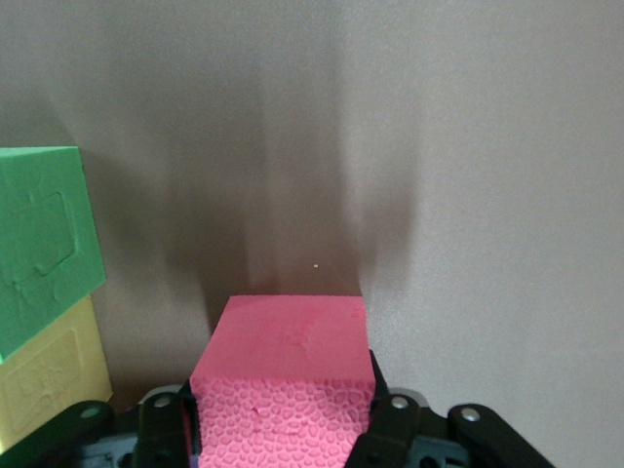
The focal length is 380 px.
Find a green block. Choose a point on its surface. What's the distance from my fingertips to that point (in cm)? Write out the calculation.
Where the fingertips would meet: pixel (291, 381), depth ≈ 16.4 cm
Green block: pixel (51, 257), depth ≈ 13.4 cm
Forward = object depth - fingertip depth = 13.4 - 16.4 = -3.0 cm
Right of the fingertips ≈ -8.4 cm
Down from the fingertips ≈ -5.5 cm
Distance = √(forward² + right² + down²) = √((-3.0)² + (-8.4)² + (-5.5)²) = 10.5 cm
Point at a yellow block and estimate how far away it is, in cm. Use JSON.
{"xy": [57, 370], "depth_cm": 15.0}
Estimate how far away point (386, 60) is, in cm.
14.0
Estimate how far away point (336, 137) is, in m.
0.15
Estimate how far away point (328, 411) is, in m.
0.12
